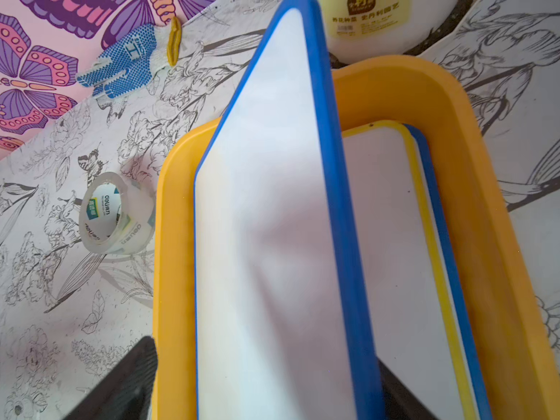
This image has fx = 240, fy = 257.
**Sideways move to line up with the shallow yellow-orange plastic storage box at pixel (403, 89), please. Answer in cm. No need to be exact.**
11 cm right

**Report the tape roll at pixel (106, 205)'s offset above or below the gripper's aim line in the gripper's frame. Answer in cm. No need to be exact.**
7 cm down

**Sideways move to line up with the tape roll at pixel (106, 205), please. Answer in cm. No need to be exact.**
21 cm left

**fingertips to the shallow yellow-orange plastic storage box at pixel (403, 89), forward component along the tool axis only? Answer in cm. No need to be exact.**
13 cm

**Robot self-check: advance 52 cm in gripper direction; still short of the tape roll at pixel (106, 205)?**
nope

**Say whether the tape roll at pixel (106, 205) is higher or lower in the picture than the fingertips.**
higher

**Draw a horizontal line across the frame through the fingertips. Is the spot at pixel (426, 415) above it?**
nope

